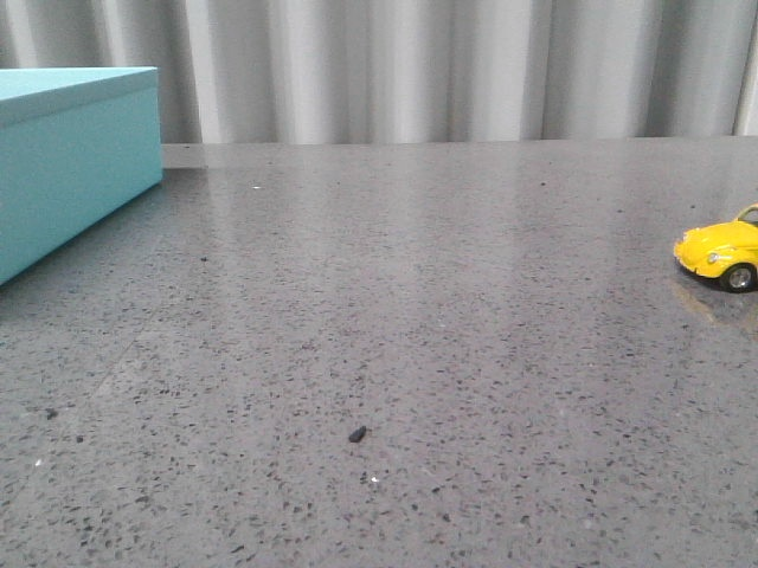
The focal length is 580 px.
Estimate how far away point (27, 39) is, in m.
0.686
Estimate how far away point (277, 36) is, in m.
0.756
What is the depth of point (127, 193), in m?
0.479
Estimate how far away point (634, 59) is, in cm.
68.8
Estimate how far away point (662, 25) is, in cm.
76.1
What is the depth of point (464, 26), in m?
0.748
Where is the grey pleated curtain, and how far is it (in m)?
(232, 71), 0.715 m
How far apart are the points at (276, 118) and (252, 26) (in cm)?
11.9
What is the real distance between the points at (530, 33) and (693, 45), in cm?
21.4
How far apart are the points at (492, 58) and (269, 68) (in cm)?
29.1
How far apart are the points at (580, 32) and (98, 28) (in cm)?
62.3
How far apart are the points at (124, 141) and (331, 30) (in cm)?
32.2
